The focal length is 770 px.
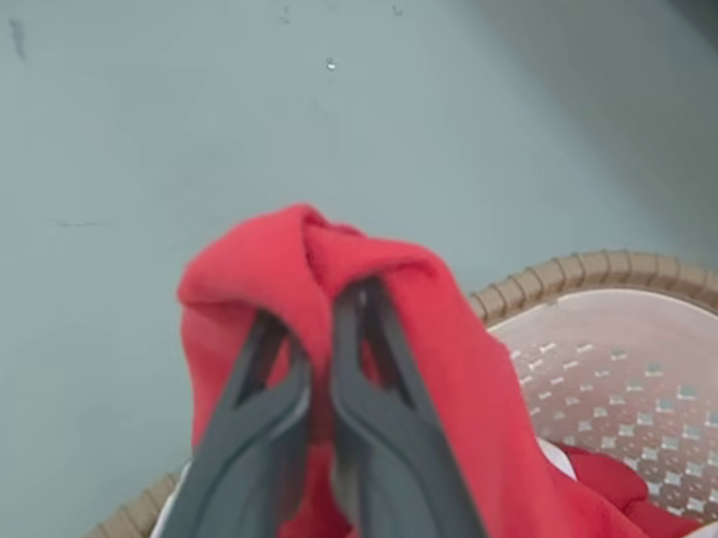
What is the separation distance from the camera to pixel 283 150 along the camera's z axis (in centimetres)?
41.0

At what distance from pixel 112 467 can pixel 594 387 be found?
0.206m

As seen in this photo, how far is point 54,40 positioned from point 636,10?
34.8 centimetres

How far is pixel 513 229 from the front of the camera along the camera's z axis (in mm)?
410

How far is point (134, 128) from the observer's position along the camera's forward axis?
15.85 inches

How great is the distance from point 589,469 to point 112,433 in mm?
204

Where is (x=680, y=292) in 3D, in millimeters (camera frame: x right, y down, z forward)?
(103, 8, 251)

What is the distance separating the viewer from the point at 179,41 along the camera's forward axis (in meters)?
0.427

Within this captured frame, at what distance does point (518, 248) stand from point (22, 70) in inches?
11.14

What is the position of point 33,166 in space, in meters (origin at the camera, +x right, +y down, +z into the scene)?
(-0.167, -0.053, 0.387)

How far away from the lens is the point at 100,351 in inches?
13.97

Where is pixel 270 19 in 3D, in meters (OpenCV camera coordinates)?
(-0.051, -0.145, 0.442)

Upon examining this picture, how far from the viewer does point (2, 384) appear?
1.125 feet

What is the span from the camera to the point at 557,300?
24.8 cm

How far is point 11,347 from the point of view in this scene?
0.350 meters

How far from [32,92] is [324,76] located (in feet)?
0.522

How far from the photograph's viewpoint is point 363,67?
0.438 m
